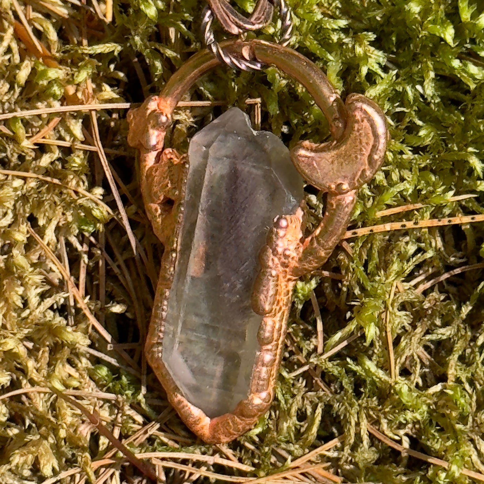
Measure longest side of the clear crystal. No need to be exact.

0.05 metres or so.

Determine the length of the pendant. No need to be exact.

0.06 metres end to end.

